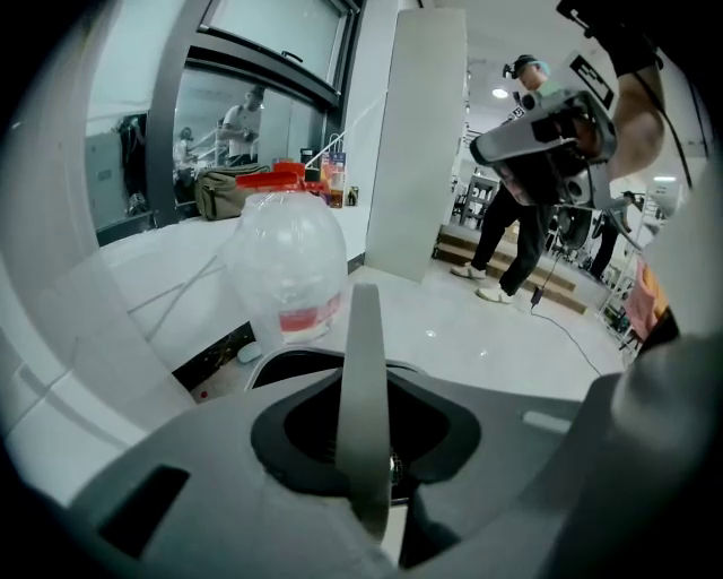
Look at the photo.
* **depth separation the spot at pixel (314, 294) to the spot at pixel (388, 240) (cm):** 72.0
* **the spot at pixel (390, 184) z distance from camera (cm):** 89.2
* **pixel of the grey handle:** (364, 386)
